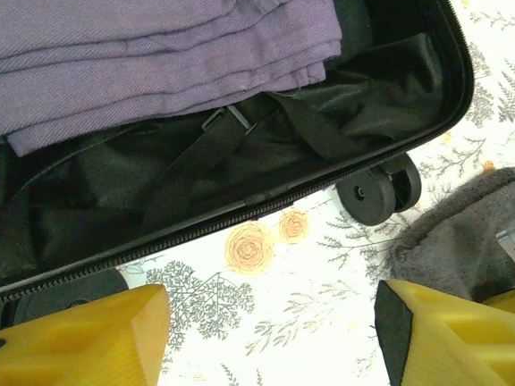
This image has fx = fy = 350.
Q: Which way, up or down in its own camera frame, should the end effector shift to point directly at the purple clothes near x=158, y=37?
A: up
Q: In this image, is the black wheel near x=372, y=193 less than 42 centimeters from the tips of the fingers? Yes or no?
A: yes
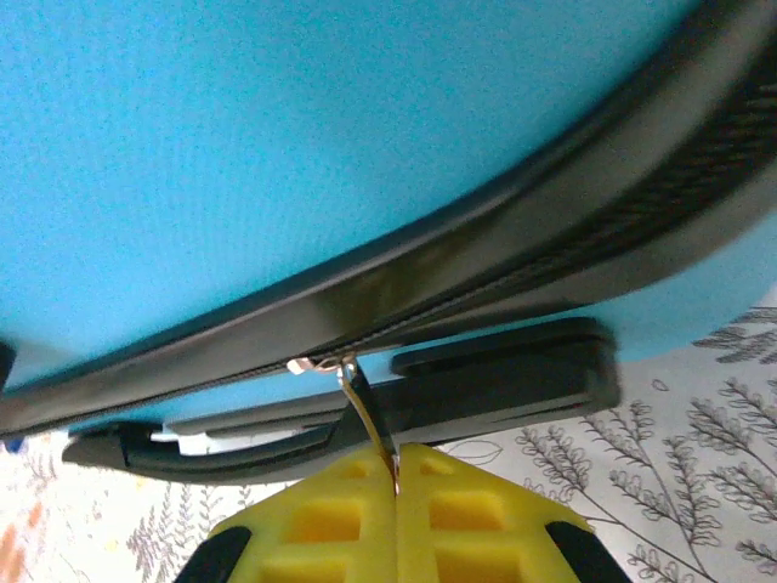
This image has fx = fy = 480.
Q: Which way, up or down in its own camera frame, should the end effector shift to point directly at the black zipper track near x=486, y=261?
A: up
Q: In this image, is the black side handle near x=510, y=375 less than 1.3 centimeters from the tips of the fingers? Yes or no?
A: no
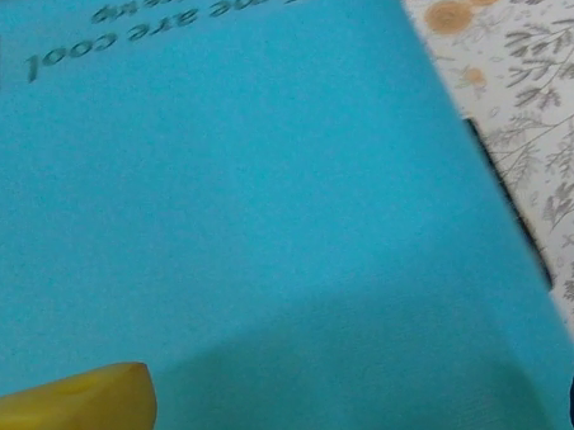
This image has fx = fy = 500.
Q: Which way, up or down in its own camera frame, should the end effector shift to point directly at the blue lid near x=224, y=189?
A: up
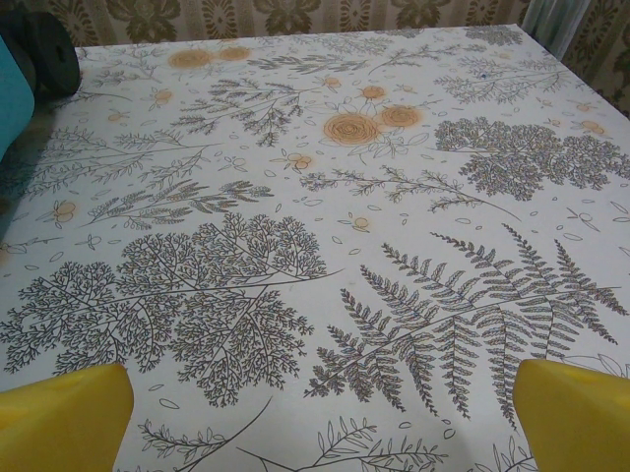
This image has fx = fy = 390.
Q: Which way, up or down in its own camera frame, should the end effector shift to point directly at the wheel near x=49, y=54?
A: up
